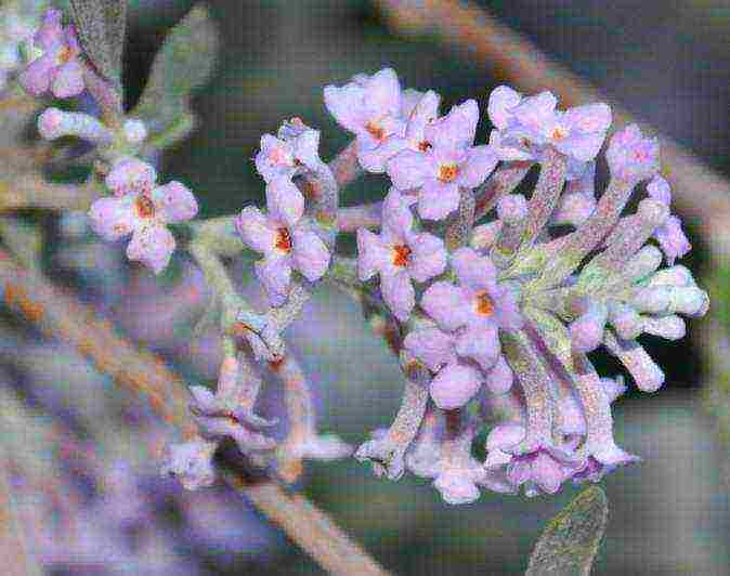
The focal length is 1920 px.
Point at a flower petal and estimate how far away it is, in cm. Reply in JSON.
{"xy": [310, 254], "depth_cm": 13.7}
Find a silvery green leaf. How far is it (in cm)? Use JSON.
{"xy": [179, 72], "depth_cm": 16.3}
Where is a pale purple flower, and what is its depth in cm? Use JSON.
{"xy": [399, 256], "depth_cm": 13.5}
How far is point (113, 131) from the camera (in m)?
0.154
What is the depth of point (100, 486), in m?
0.203
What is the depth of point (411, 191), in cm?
13.7
